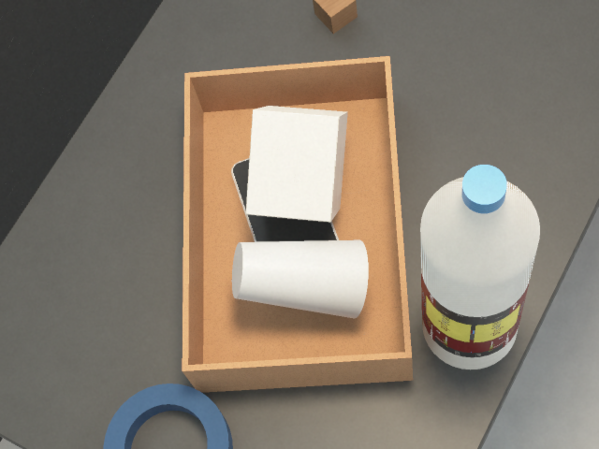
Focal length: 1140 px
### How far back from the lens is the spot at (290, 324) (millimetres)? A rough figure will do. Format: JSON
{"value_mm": 1076}

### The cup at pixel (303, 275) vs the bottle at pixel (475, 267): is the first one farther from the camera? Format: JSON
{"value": true}

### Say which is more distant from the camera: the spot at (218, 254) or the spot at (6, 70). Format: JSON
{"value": "spot at (6, 70)"}

